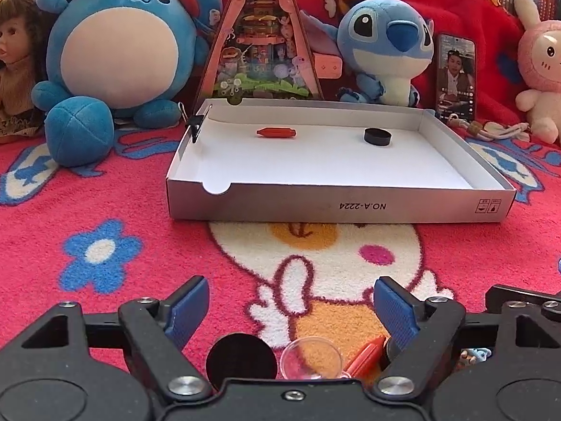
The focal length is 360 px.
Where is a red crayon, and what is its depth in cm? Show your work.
Position in the image: (270, 132)
Edge pixels: (256, 132), (296, 132)
Apparent span = 296 − 256 = 40 px
True span ≈ 4.6 cm
Distance from the camera = focal length × true span / apparent span = 360 × 4.6 / 40 = 41.4 cm
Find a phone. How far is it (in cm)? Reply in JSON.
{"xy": [456, 54], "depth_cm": 54.8}
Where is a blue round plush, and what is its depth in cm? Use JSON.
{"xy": [79, 126], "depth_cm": 30.3}
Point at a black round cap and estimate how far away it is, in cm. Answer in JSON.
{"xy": [376, 136], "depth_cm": 42.4}
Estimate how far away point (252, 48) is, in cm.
44.8
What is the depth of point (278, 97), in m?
0.47
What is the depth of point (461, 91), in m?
0.55
